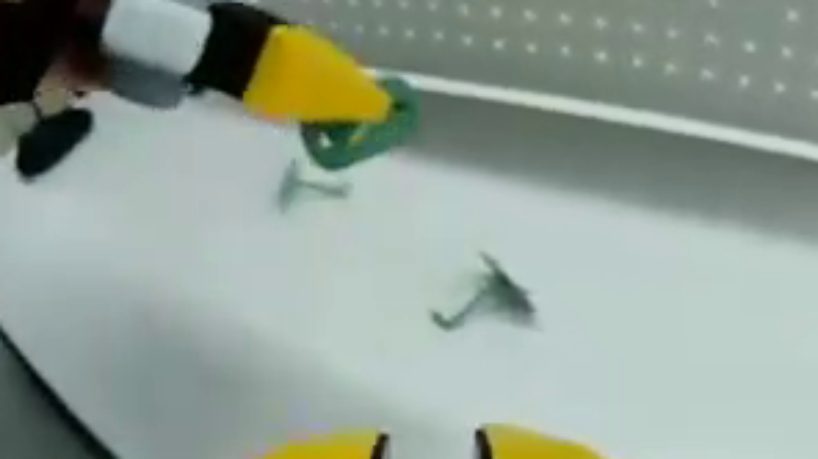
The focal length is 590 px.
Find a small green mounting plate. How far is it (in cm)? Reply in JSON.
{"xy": [338, 147], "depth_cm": 20.0}
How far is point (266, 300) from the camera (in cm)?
32.0
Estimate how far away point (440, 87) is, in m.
0.480
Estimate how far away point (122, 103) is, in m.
0.566
